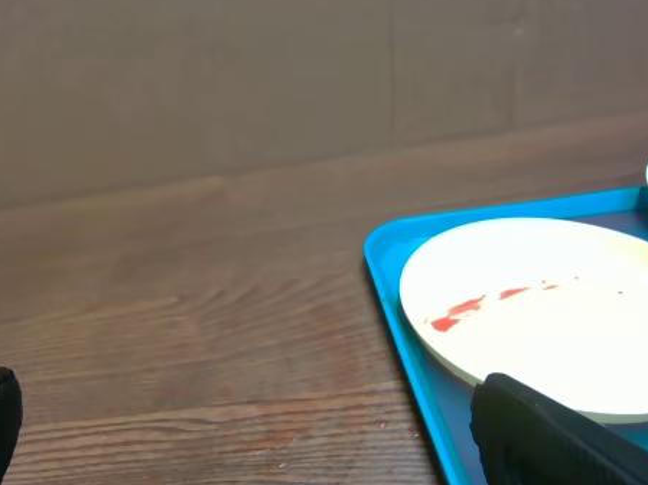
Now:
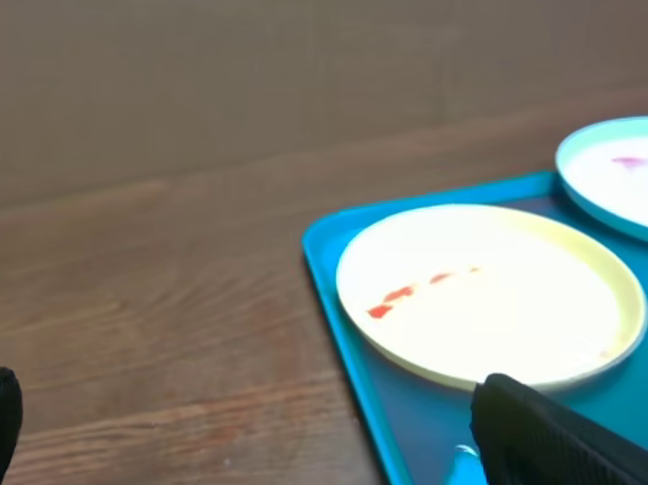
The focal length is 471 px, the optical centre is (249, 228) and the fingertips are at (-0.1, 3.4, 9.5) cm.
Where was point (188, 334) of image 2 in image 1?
[244, 333]
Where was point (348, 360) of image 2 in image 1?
[410, 372]
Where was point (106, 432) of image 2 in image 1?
[161, 424]
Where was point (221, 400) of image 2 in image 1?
[277, 402]
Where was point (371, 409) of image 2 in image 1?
[435, 424]
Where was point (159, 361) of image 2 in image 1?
[215, 358]
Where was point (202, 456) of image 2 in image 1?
[257, 457]
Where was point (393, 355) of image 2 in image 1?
[458, 370]
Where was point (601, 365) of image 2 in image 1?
out of view
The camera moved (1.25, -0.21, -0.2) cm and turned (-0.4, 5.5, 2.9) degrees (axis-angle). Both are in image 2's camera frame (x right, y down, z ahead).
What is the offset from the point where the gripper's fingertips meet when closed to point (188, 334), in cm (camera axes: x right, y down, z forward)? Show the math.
Match in image 1: (244, 333)
Lens distortion: small
Corrected for the turn = (244, 333) rotated by (0.4, -5.5, -2.9) degrees = (204, 331)
Parallax in x = 204 - 188 = 16 px
Pixels from centre = 204 - 249 = -45 px
Depth = (focal length * move right - pixels from centre * move ahead) / parallax = (471 * 1.25 - (-45) * (-0.2)) / 16 = (588.75 - 9) / 16 = 579.75 / 16 = 36.2 cm
Right of the camera = (x - centre x) * depth / focal length = (188 - 249) * 36.2 / 471 = -4.7 cm
Down from the camera = (y - centre y) * depth / focal length = (334 - 228) * 36.2 / 471 = 8.1 cm
From the fingertips = (right, down, depth) - fingertips = (-4.7, 8.1, 36.2) - (-0.1, 3.4, 9.5) = (-4.6, 4.7, 26.7) cm
Between the fingers? no
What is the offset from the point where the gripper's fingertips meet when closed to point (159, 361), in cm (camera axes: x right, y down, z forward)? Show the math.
Match in image 1: (215, 358)
Lens distortion: small
Corrected for the turn = (215, 358) rotated by (0.4, -5.5, -2.9) degrees = (176, 359)
Parallax in x = 176 - 159 = 17 px
Pixels from centre = 176 - 249 = -73 px
Depth = (focal length * move right - pixels from centre * move ahead) / parallax = (471 * 1.25 - (-73) * (-0.2)) / 17 = (588.75 - 14.6) / 17 = 574.15 / 17 = 33.8 cm
Right of the camera = (x - centre x) * depth / focal length = (159 - 249) * 33.8 / 471 = -6.5 cm
Down from the camera = (y - centre y) * depth / focal length = (361 - 228) * 33.8 / 471 = 9.5 cm
From the fingertips = (right, down, depth) - fingertips = (-6.5, 9.5, 33.8) - (-0.1, 3.4, 9.5) = (-6.4, 6.1, 24.3) cm
Between the fingers? no
